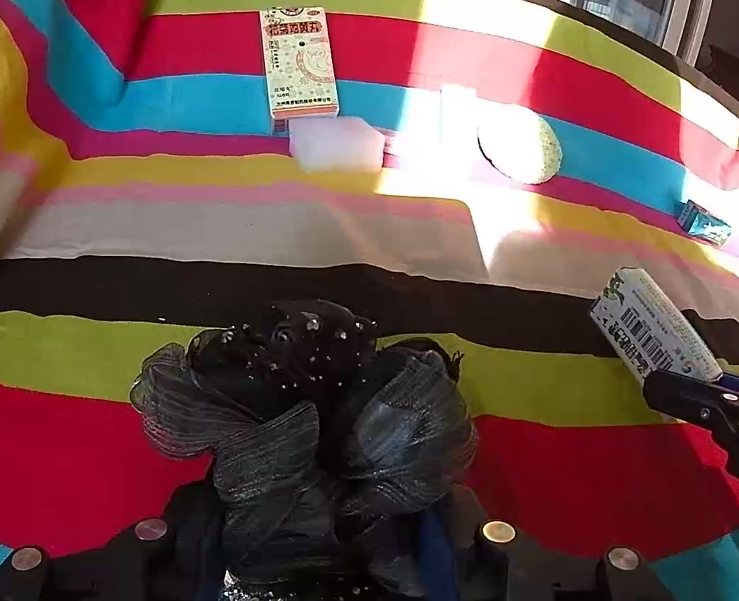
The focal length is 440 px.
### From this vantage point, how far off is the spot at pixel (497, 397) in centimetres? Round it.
17 centimetres

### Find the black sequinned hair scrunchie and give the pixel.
(308, 412)

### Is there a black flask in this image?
nope

